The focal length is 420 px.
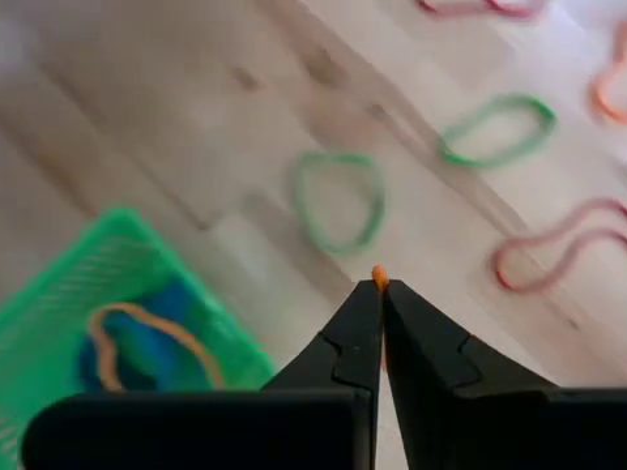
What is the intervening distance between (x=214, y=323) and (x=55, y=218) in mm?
118

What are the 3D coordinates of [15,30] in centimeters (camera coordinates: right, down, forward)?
(-18.1, -12.4, 27.3)

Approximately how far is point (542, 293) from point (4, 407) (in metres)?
0.319

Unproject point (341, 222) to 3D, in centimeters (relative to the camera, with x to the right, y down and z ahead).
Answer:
(1.7, -0.7, 25.8)

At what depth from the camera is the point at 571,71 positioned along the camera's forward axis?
25.7 cm

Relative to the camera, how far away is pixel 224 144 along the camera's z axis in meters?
0.264

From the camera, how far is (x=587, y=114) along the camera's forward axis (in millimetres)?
255

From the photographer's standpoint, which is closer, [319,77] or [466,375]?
[466,375]

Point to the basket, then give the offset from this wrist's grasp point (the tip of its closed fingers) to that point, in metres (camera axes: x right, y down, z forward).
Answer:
(52, 341), offset (-0.168, 0.042, 0.147)

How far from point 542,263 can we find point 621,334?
0.066 metres

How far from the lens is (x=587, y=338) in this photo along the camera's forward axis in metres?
0.246

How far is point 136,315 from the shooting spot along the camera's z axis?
8.44 inches

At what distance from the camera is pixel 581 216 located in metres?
0.251

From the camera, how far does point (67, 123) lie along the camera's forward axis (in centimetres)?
26.8

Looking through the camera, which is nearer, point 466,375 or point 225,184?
point 466,375

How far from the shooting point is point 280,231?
0.259 m

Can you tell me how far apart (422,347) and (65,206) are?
0.847 feet

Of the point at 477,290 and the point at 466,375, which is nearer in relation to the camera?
the point at 466,375
